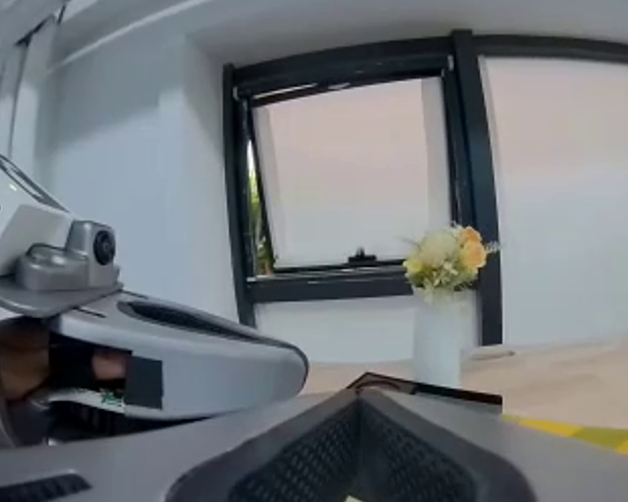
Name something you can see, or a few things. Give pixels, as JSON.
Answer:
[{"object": "windows", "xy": [339, 175]}]

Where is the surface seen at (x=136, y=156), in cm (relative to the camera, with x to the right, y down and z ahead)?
(-61.0, -31.3, 96.7)

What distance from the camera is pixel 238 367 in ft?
0.39

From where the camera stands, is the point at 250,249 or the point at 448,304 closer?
the point at 448,304

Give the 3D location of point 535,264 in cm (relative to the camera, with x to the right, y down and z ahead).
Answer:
(82.8, 5.6, 97.0)

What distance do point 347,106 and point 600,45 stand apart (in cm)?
113.2

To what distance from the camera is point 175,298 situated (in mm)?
953

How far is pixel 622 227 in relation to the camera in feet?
2.83

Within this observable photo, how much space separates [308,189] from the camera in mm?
1283

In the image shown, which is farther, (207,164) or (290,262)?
(290,262)

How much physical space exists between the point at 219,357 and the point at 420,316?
1.597 feet

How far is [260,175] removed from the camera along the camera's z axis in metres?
1.31

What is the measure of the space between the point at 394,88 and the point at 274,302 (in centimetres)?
98.9

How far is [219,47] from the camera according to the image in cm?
99.5

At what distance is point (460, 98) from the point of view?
0.93 metres

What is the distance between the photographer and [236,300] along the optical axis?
118.5 centimetres

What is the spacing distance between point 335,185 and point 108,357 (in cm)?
120.5
